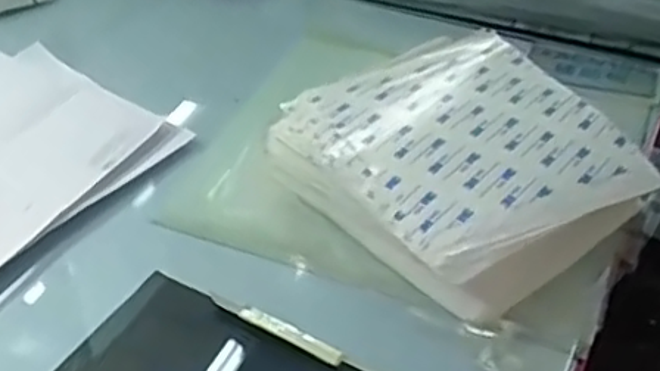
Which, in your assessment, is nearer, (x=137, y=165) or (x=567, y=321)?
(x=567, y=321)

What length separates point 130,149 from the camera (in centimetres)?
68.4

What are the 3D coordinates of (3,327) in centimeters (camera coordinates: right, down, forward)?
(-22.4, 9.8, 58.5)

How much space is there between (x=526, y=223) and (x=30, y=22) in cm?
59.4

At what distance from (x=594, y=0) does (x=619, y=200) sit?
34.2 cm

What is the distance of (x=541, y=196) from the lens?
0.591 m

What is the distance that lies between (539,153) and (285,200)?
18.9cm

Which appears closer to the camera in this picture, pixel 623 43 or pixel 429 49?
pixel 429 49

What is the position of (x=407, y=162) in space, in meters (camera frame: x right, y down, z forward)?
(0.054, -0.016, 0.605)

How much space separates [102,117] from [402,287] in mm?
312

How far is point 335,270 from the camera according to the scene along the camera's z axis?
0.609 meters

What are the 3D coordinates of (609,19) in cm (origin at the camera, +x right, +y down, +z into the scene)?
(27.9, -16.6, 88.2)

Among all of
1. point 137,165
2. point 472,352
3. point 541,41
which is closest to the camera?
point 472,352

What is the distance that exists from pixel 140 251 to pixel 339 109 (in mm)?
183

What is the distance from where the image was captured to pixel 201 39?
98.4 centimetres

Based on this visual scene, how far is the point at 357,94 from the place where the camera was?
26.49 inches

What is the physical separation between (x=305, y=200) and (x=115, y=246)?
5.66 inches

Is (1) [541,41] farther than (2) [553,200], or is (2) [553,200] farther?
(1) [541,41]

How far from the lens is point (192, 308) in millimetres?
591

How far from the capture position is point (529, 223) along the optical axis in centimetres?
57.6

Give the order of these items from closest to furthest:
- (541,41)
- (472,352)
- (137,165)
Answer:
(472,352), (137,165), (541,41)

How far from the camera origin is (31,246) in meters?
0.626

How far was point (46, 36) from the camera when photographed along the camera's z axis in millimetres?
936
